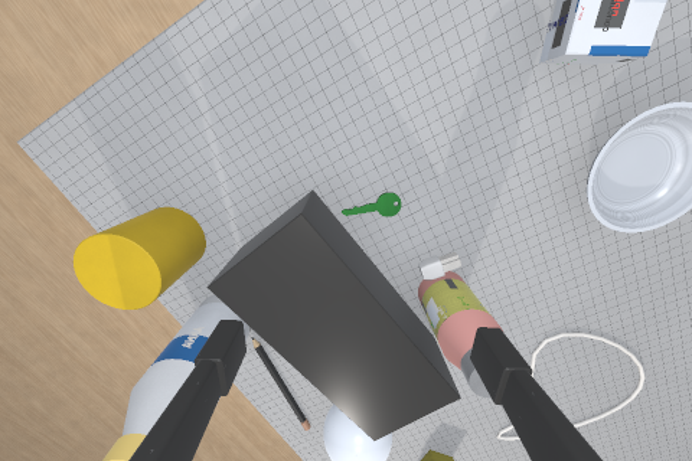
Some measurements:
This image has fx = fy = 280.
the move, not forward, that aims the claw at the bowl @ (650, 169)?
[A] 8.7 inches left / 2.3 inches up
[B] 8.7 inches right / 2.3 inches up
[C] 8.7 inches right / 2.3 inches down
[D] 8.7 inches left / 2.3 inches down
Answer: B
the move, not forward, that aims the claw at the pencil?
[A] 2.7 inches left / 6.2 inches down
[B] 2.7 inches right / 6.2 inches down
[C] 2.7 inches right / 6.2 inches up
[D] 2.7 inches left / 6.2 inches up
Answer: A
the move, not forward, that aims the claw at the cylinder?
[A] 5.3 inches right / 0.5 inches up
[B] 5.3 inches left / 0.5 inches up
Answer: B
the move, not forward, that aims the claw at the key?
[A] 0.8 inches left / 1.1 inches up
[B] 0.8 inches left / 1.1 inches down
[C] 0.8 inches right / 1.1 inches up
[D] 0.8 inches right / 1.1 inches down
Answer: C
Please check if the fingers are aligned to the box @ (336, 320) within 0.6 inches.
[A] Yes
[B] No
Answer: B
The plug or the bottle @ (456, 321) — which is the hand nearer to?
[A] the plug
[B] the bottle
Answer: B
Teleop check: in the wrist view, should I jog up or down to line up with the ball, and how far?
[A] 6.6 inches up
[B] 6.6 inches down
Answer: B
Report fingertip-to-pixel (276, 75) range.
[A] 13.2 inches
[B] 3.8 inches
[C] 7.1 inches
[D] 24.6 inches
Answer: C
